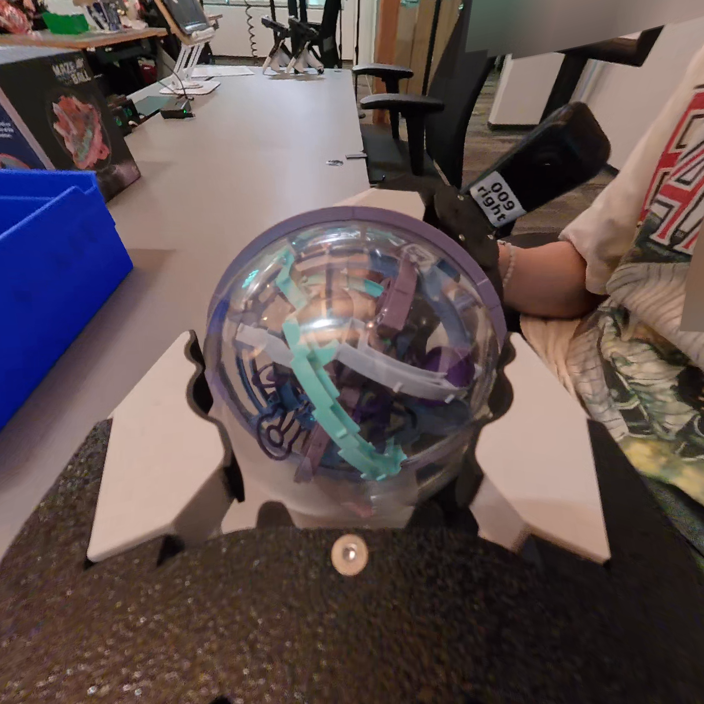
Query: the depth at the surface at (630, 238)?
Result: around 29.3 cm
Query: Distance between the surface at (616, 410) and the surface at (407, 355) please
Result: around 27.1 cm
Query: How far is the surface at (642, 503) from me, looking through this camera?
Result: around 6.2 cm
